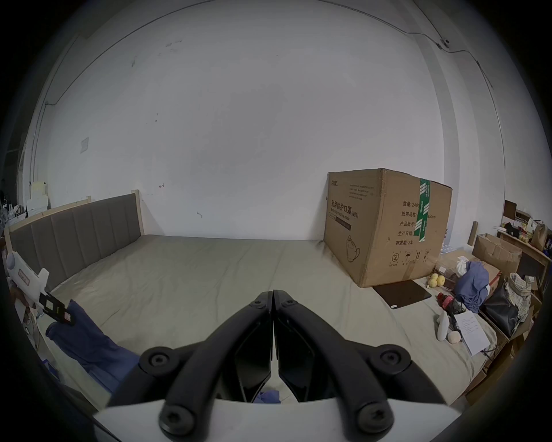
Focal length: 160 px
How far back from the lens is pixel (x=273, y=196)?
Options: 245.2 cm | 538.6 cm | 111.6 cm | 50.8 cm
111.6 cm
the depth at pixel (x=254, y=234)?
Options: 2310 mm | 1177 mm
1177 mm
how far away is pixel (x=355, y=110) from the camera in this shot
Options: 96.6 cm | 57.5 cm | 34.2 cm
96.6 cm
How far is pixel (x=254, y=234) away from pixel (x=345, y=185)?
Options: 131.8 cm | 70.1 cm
70.1 cm
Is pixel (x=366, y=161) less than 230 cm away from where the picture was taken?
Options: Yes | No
Yes
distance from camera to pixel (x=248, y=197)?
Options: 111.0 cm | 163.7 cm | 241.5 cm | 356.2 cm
111.0 cm
